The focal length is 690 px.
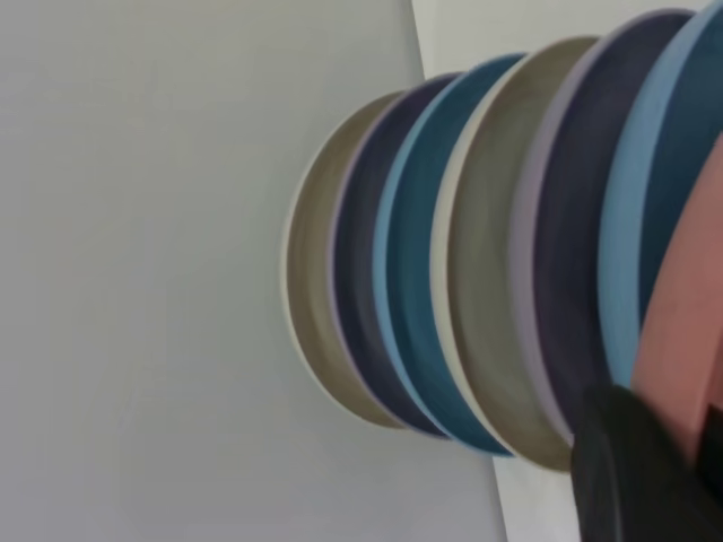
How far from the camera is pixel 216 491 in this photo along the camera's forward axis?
429mm

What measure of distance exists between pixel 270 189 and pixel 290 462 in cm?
18.2

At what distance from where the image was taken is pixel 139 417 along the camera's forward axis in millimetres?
405

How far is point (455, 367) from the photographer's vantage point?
0.281 meters

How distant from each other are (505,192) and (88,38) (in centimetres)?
26.2

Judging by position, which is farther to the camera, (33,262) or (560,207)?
(33,262)

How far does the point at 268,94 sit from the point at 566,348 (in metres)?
0.293

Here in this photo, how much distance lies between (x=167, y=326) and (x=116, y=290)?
0.119ft

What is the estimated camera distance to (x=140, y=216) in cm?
41.0

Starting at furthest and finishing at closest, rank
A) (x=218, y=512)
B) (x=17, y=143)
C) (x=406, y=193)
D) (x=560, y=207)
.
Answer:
1. (x=218, y=512)
2. (x=17, y=143)
3. (x=406, y=193)
4. (x=560, y=207)

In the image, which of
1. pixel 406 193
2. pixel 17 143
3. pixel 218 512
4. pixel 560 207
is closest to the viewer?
pixel 560 207

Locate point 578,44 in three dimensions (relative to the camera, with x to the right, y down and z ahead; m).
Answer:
(0.089, -0.100, 0.298)

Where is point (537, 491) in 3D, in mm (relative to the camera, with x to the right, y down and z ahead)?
(125, 159, 519)

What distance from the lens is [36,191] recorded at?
379 millimetres

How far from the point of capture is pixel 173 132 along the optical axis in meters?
0.424

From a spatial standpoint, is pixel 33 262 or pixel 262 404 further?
pixel 262 404

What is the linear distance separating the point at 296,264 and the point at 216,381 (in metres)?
0.120

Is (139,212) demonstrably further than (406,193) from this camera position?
Yes

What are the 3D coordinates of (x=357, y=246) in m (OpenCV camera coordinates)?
(-0.006, -0.016, 0.328)

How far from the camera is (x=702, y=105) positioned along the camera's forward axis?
231mm

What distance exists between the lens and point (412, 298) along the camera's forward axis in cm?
30.3

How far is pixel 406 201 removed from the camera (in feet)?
1.015

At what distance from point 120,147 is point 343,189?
154 millimetres
